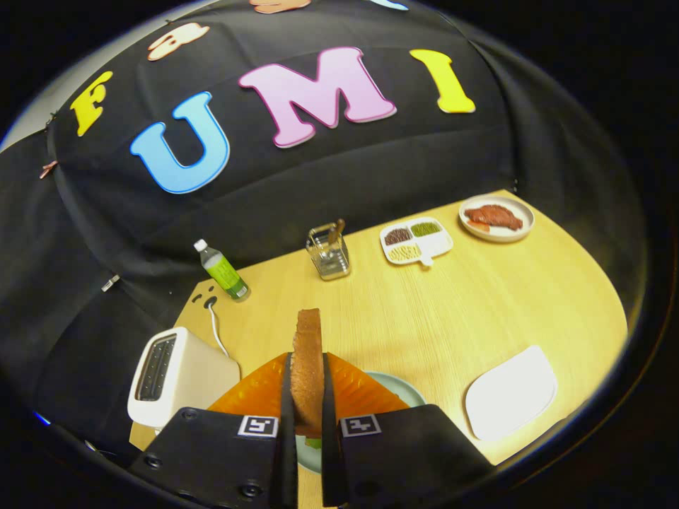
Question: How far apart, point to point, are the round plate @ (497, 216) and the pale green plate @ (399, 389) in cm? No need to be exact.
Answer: About 49 cm, straight-line.

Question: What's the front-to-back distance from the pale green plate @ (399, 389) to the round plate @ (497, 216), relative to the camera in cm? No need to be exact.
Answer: 22 cm.

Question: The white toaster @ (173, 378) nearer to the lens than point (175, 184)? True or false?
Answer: True.

